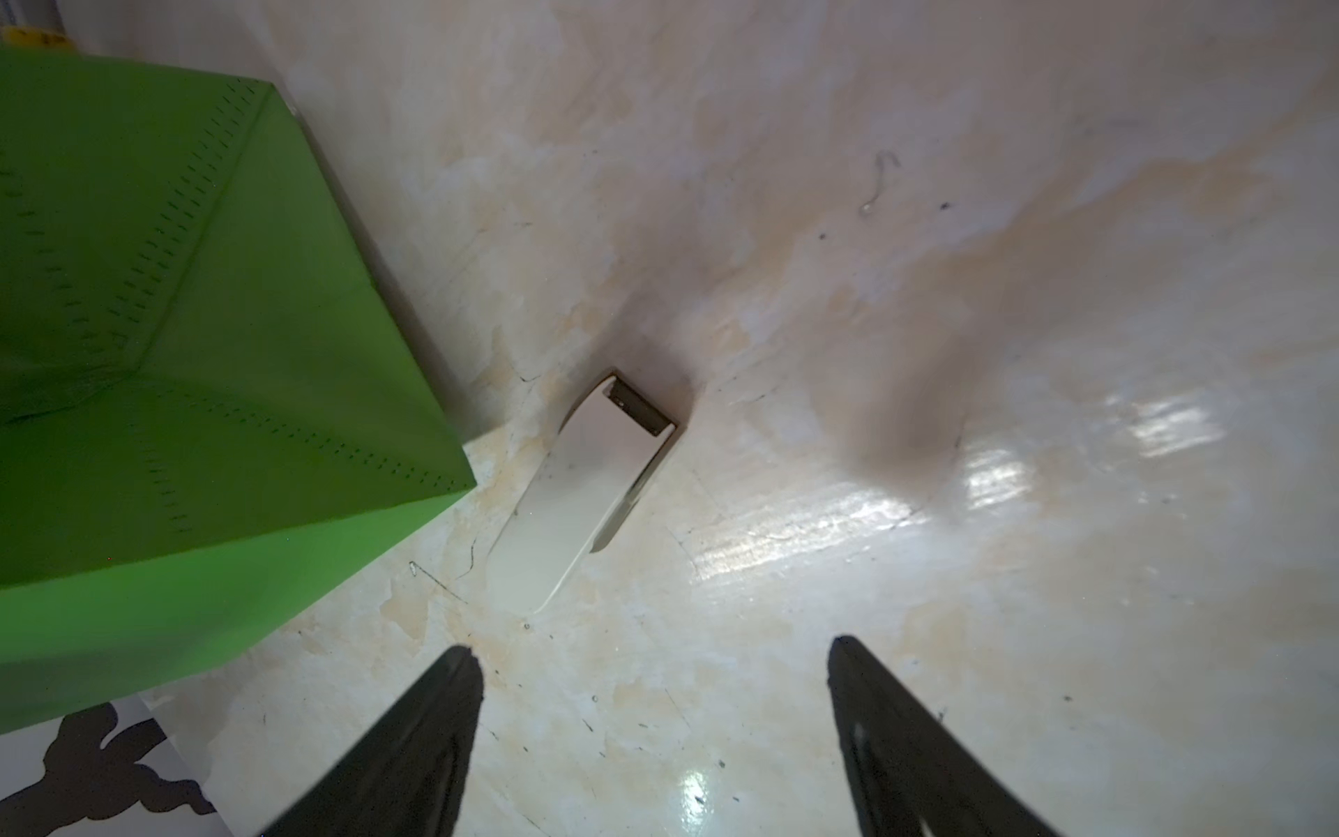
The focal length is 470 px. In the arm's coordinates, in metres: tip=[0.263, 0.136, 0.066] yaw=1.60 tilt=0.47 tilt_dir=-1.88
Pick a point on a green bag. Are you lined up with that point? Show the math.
Green bag: at (230, 446)
Where the gripper would land: (739, 526)
Offset right in the image ≈ -0.116 m
Offset up in the image ≈ 0.029 m
Image right, in the arm's axes = (cos(yaw), sin(yaw)) = (cos(1.60), sin(1.60)) = (-0.029, 1.000)
Image up, in the arm's axes = (-sin(yaw), cos(yaw)) = (-1.000, -0.029)
Move = offset right × image right + offset up × image up = -0.116 × (-0.029, 1.000) + 0.029 × (-1.000, -0.029) = (-0.026, -0.117) m
New position = tip + move = (0.263, 0.136) + (-0.026, -0.117) = (0.237, 0.019) m
Distance to move = √((-0.026)² + (-0.117)²) = 0.120 m
Lined up (within 0.02 m)? 0.120 ≥ 0.02, so no
